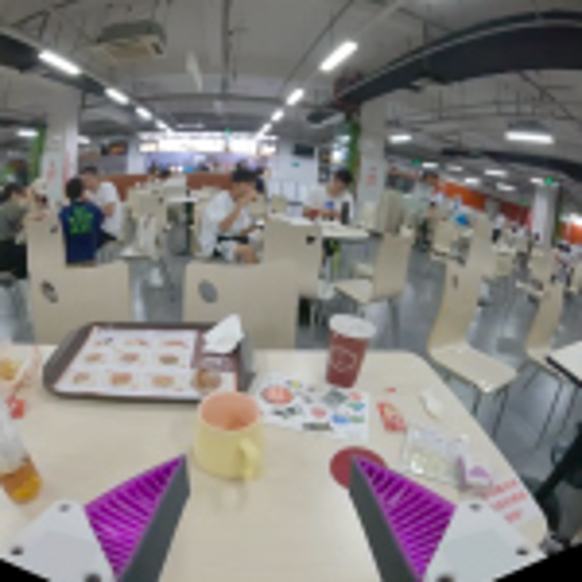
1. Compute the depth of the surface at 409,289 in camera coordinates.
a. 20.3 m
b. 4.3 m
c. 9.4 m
b
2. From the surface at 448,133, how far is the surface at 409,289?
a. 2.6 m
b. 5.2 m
b
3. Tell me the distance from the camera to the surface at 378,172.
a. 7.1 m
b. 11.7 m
a
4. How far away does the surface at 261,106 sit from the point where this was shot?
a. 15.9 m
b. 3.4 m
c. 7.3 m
c
